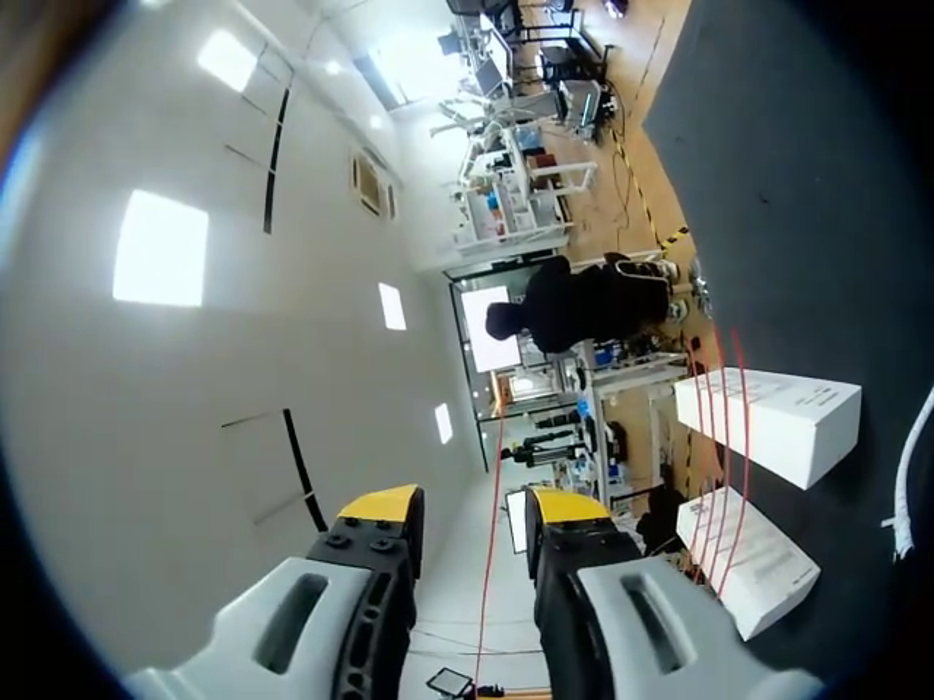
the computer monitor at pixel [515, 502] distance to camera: 2.293 m.
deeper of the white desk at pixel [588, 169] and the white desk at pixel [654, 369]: The white desk at pixel [588, 169].
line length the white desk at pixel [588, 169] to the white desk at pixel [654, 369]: 2.003 m.
